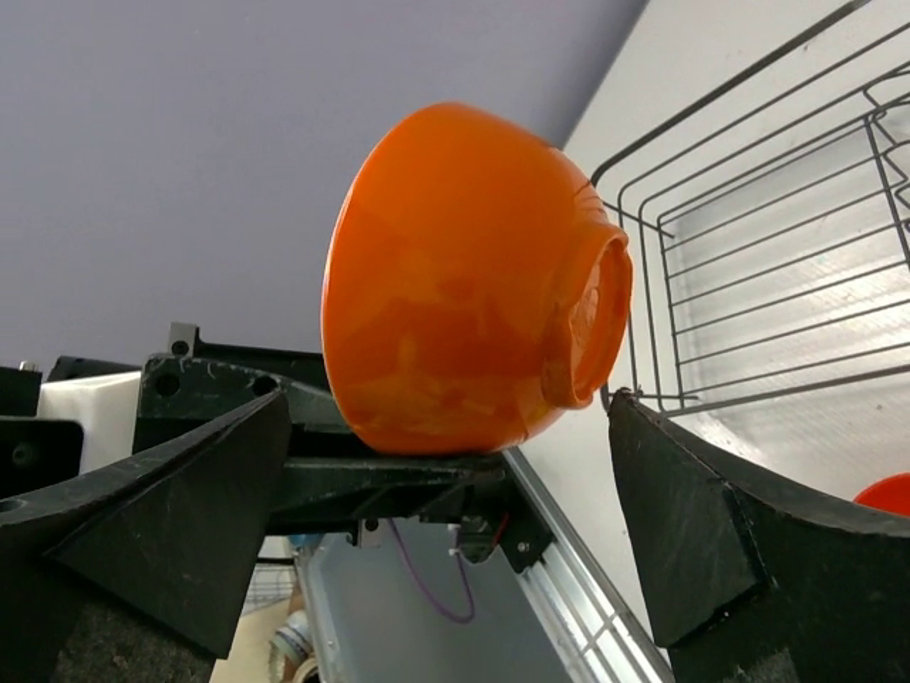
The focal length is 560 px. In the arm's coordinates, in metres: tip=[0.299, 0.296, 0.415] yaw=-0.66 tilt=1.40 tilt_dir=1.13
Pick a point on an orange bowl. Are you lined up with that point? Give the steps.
Orange bowl: pixel (478, 283)
Spot straight below the gripper: (516, 424)
Offset right in the picture ≈ 0.022 m (measured parallel to the ground, though from here the point appears left of the landing spot)
Offset up in the picture ≈ 0.026 m
Picture right, in the arm's axes = (cos(yaw), sin(yaw)) = (cos(-0.66), sin(-0.66)) = (0.790, -0.613)
Picture up, in the arm's axes = (-sin(yaw), cos(yaw)) = (0.613, 0.790)
Move = offset right × picture right + offset up × picture up = 0.022 × (0.790, -0.613) + 0.026 × (0.613, 0.790) = (0.033, 0.007) m
New position = tip + move = (0.299, 0.296) + (0.033, 0.007) = (0.332, 0.303) m
Length of the move = √(0.033² + 0.007²) = 0.034 m
Lined up (within 0.02 m)? 0.034 ≥ 0.02, so no
